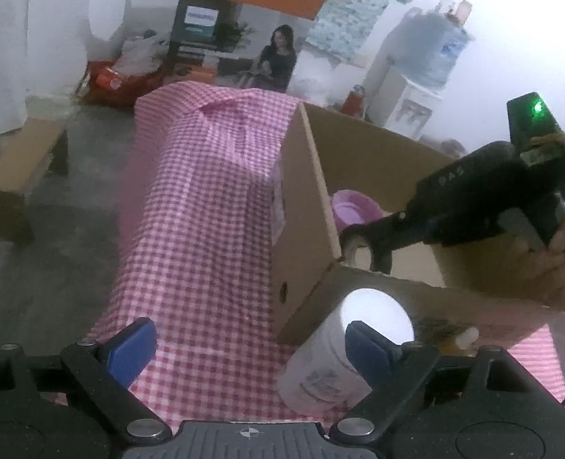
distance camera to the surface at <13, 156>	65.3 centimetres
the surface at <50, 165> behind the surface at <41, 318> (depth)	21.7 centimetres
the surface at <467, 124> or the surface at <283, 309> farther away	the surface at <467, 124>
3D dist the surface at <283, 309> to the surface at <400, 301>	9.0 centimetres
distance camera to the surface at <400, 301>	23.3 centimetres
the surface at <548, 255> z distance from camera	22.1 centimetres
